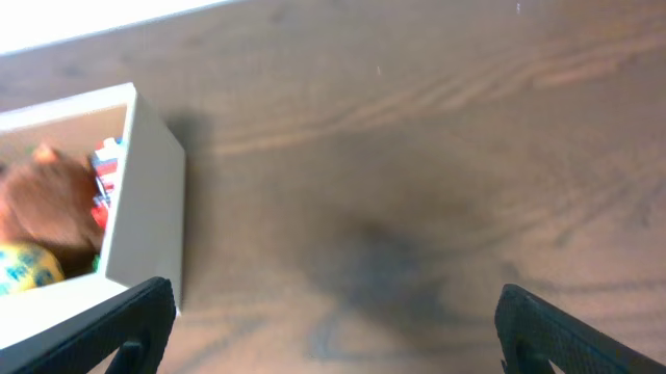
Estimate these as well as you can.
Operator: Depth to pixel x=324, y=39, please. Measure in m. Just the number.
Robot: 0.475
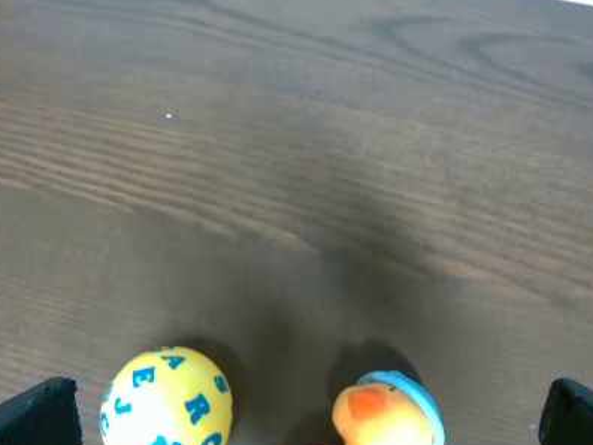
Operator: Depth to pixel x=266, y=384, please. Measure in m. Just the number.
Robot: 0.294
